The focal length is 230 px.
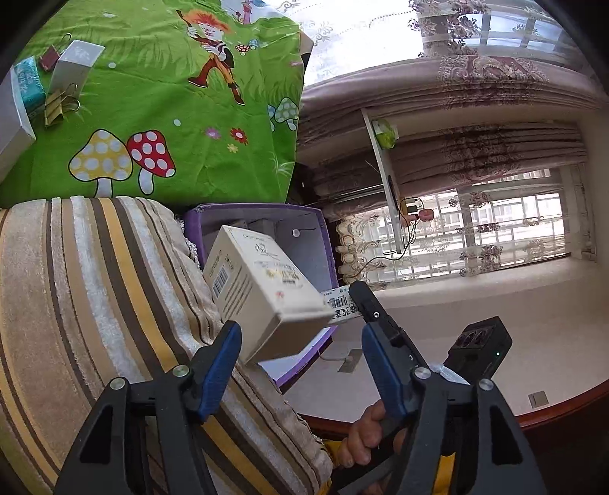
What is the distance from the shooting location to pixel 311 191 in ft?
5.710

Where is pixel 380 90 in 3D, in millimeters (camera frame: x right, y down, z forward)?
(320, -687, 708)

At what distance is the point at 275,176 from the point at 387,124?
32.86 inches

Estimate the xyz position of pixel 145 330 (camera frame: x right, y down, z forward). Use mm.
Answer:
(-76, 33, 94)

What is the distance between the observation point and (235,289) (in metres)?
0.157

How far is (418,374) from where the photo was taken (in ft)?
0.234

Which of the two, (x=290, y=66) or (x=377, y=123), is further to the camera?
(x=377, y=123)

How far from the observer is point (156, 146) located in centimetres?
18.3

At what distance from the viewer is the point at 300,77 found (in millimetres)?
337

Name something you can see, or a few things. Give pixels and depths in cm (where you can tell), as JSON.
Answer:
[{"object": "beige carton", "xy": [262, 293]}, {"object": "striped cushion", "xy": [76, 289]}, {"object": "green cartoon sheet", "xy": [171, 95], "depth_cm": 19.2}, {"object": "purple storage box", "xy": [323, 236], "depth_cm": 48.2}]

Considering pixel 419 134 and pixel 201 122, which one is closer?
pixel 201 122

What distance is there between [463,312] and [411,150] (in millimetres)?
1084

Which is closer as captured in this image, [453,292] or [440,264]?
[453,292]

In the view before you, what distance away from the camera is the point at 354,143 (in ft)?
4.441

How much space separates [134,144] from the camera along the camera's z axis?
0.528ft

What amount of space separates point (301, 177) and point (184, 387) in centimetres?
180.8

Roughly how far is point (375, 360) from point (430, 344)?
134.8 cm

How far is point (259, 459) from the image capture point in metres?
0.101
